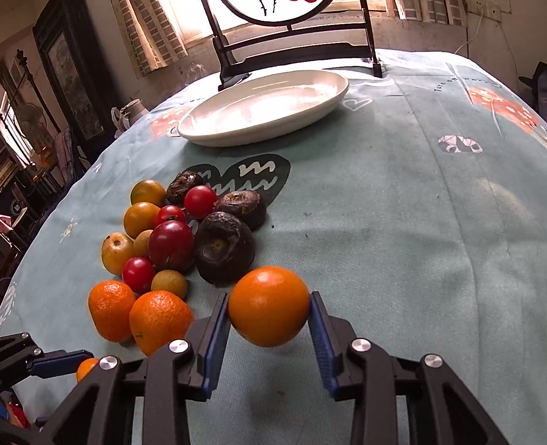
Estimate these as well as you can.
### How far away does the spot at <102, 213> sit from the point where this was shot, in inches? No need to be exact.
12

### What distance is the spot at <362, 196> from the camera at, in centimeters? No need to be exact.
18

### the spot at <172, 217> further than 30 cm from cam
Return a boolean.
false

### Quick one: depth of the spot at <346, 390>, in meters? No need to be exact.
0.06

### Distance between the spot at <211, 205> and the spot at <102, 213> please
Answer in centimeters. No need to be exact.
21

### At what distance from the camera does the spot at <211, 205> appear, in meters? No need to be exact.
0.21

